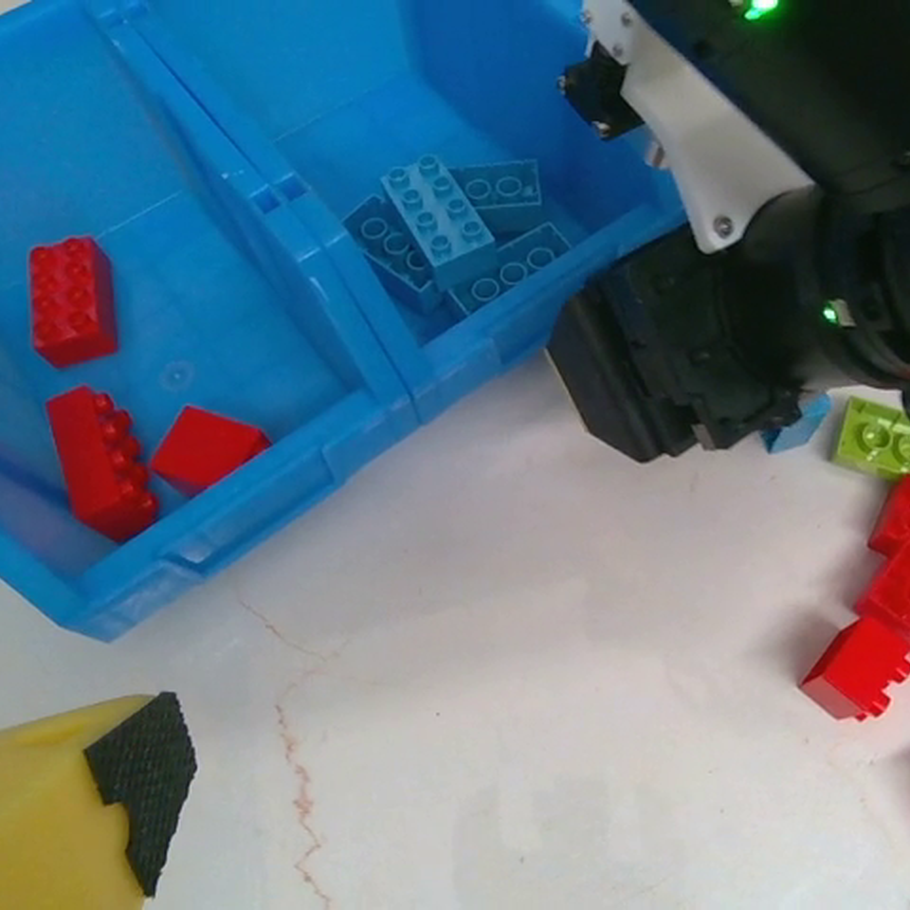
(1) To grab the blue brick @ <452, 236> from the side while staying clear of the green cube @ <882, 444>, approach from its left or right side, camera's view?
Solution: left
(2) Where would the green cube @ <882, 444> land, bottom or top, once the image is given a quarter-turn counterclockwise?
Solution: top
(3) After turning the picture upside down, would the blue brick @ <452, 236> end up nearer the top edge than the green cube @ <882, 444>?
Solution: no
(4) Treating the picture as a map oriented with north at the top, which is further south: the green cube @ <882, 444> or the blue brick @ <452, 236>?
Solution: the green cube
